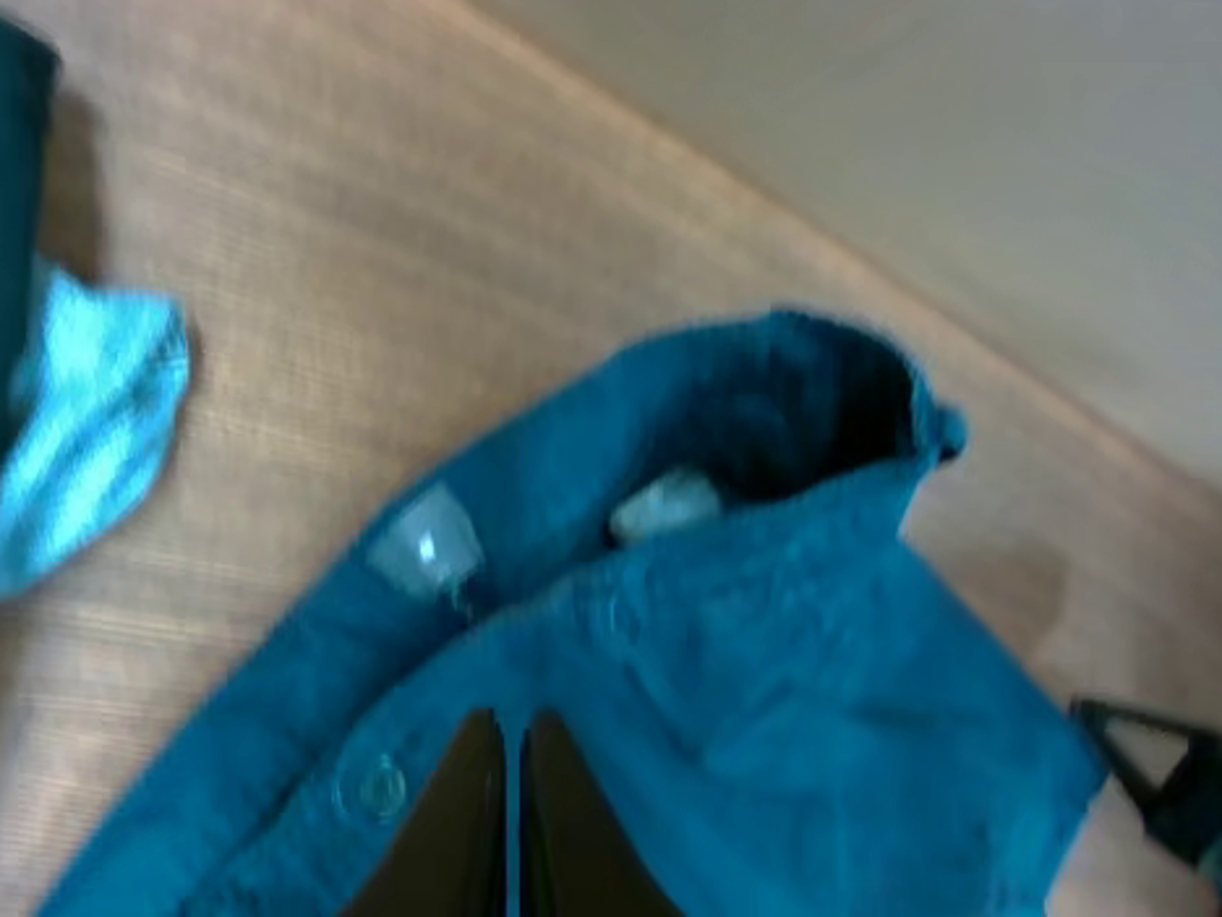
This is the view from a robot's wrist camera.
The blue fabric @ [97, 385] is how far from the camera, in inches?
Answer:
8.5 in
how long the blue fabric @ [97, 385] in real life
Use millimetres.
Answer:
77 mm
